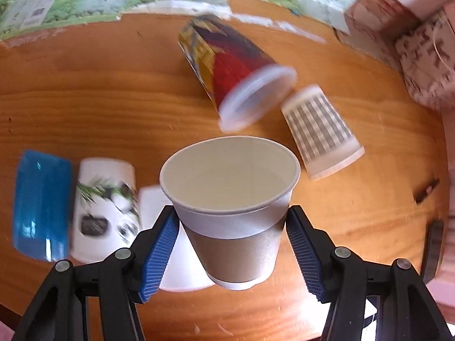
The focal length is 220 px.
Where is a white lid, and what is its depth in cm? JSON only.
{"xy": [247, 113], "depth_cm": 23.9}
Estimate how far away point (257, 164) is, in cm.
10.5
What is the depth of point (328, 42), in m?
0.292
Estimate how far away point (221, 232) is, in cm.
9.0
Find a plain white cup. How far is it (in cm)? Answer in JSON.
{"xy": [229, 188], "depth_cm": 9.2}
